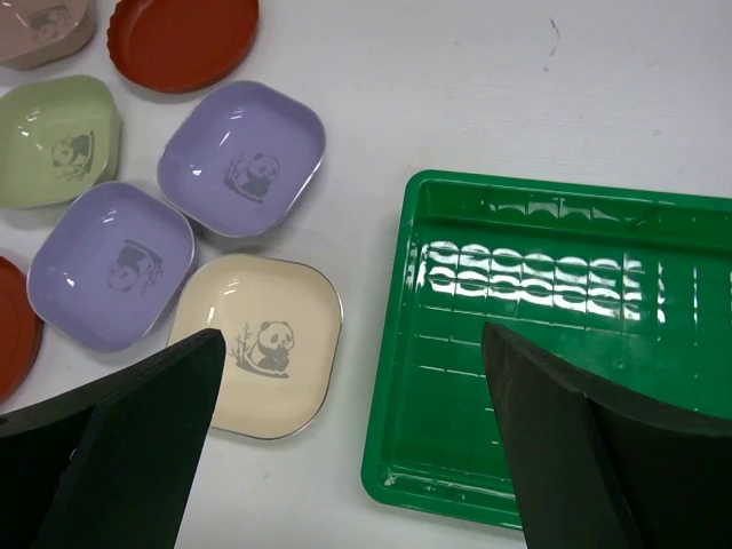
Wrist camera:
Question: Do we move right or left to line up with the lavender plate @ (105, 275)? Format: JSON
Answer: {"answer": "left"}

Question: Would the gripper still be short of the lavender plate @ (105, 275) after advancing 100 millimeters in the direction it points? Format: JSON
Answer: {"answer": true}

